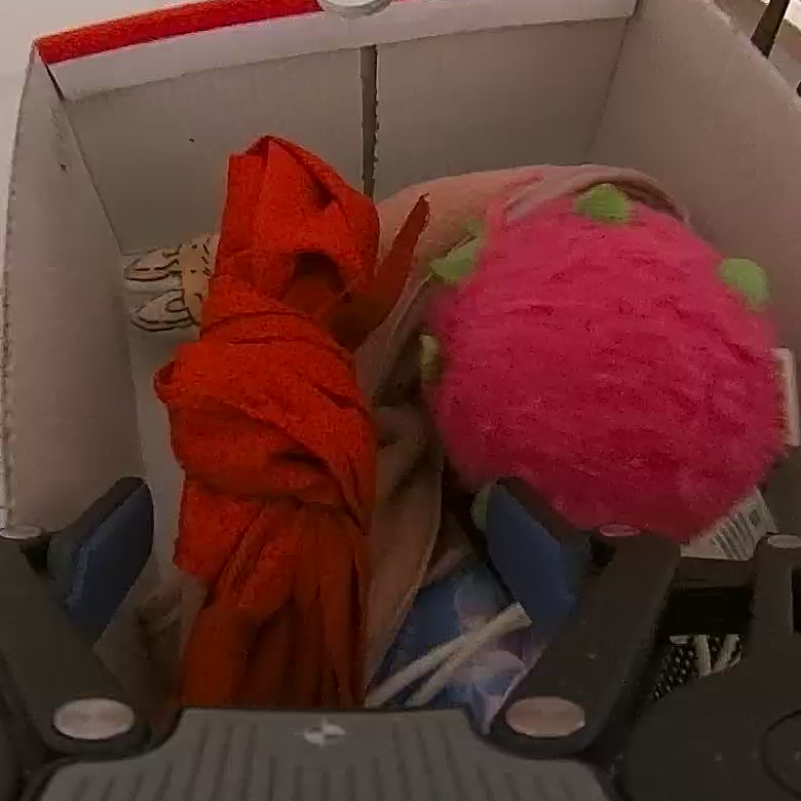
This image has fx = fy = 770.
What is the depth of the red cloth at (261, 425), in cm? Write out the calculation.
True span ≈ 4.6 cm
Endpoints: (165, 413), (379, 441)
Span in pixels = √((379 - 165)² + (441 - 413)²) = 216 px
Distance = focal length · true span / span in pixels = 770 · 4.6 / 216 = 16.4 cm
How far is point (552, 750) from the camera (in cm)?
5.6
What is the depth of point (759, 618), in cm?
7.0
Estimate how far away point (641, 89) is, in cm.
25.6
